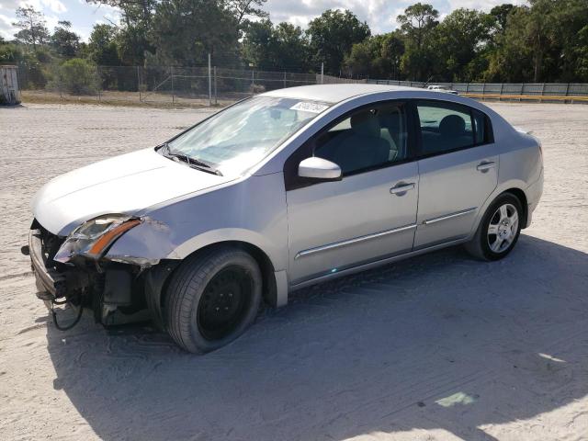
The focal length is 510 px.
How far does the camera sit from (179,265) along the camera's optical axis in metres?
3.18

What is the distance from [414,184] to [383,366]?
60.8 inches

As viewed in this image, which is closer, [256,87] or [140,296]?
[140,296]

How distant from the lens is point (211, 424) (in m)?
2.74

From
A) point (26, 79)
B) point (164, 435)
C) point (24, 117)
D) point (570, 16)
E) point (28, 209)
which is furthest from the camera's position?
point (570, 16)

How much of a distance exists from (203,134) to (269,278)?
4.93 ft

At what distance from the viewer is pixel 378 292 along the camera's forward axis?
14.3ft

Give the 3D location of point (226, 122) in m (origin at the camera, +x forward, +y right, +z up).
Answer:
(4.40, -0.58, 0.84)

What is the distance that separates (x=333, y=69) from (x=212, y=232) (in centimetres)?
7858

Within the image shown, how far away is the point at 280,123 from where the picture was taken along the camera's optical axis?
394 cm

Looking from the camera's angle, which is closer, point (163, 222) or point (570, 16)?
point (163, 222)

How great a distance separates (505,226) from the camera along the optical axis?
5062 mm

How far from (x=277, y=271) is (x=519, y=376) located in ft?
5.54

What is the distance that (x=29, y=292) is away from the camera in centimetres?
418

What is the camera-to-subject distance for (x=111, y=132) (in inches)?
558

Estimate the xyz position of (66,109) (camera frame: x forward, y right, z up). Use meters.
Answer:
(22.61, -10.04, 4.89)

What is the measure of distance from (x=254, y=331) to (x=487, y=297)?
2.02 meters

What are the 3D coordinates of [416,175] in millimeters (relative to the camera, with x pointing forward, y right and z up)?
(4156, 996, 362)

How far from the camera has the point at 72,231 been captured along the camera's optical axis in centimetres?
310

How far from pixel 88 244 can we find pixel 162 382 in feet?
3.06

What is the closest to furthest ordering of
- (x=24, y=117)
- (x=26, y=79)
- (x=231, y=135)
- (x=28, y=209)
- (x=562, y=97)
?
(x=231, y=135)
(x=28, y=209)
(x=24, y=117)
(x=26, y=79)
(x=562, y=97)

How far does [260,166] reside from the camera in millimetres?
3438

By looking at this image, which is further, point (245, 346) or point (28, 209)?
point (28, 209)
